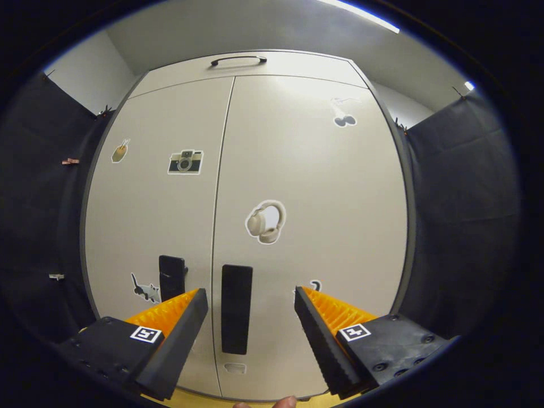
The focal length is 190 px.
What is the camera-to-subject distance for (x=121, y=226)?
190 mm

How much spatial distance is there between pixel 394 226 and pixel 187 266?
26.0 centimetres

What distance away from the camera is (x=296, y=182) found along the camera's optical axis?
202mm

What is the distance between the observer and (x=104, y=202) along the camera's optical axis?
197 mm

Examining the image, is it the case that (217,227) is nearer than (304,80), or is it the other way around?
(217,227)

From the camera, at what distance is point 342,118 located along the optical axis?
225 millimetres

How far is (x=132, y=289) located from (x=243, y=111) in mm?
336

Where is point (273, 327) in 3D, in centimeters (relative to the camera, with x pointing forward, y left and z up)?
(16.7, -0.7, -16.3)

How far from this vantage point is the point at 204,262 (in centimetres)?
18.4

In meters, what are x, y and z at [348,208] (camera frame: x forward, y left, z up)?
(0.197, -0.089, -0.006)

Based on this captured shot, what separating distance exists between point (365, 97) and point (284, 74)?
15.6cm

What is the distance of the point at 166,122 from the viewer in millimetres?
222

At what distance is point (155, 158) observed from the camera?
209 mm

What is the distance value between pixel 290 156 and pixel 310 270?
14.9 cm

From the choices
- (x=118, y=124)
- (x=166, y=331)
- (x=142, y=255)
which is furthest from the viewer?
(x=118, y=124)

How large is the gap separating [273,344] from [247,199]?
20.8 centimetres

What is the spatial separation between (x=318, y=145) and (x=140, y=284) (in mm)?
318

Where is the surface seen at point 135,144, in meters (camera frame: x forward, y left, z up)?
(0.213, 0.213, 0.111)

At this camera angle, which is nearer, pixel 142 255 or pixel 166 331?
pixel 166 331

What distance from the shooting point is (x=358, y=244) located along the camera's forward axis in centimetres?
18.9

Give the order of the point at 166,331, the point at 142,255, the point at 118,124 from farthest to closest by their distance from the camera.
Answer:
the point at 118,124 → the point at 142,255 → the point at 166,331

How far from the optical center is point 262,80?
24.5 centimetres
